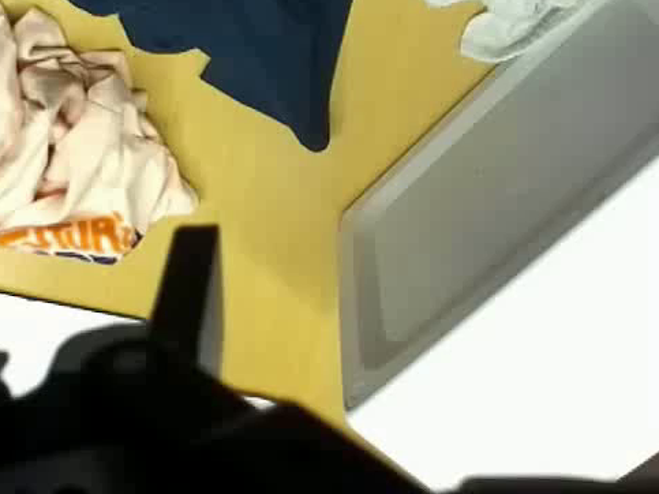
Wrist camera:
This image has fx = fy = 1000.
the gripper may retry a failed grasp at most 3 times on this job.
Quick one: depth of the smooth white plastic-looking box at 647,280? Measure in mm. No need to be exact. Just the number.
590
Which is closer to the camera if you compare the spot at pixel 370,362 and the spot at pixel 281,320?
spot at pixel 370,362
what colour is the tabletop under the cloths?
the tabletop is yellow.
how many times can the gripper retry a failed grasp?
it can retry a failed grasp up to 3 times.
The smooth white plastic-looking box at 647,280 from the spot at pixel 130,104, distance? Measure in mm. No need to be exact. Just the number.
423
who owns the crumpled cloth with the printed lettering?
can't tell from the photo
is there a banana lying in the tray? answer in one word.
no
